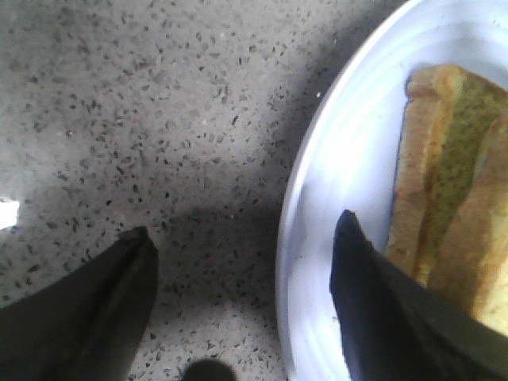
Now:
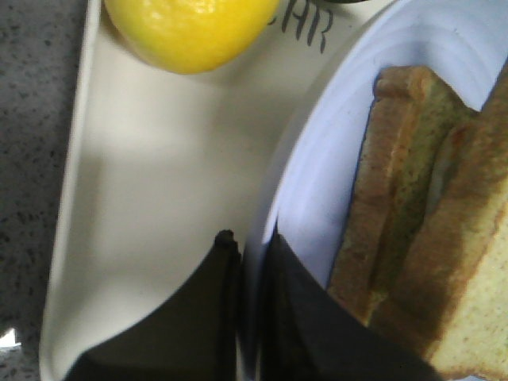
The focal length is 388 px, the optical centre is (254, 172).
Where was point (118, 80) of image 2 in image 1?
out of view
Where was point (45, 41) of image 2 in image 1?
out of view
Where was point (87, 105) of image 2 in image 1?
out of view
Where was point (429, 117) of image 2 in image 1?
moved
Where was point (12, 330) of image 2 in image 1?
out of view
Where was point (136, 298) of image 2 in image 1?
out of view
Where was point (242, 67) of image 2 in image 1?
out of view
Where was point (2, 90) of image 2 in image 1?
out of view
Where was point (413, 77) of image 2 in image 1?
moved
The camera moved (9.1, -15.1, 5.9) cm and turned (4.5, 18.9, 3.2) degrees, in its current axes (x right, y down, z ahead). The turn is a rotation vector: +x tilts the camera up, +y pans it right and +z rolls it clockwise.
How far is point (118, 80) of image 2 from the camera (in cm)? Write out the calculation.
Same point in image 1: out of view, so can't triangulate
Depth by eye ≈ 15.7 cm
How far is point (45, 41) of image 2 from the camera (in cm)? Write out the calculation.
Same point in image 1: out of view, so can't triangulate
Depth by eye ≈ 14.2 cm
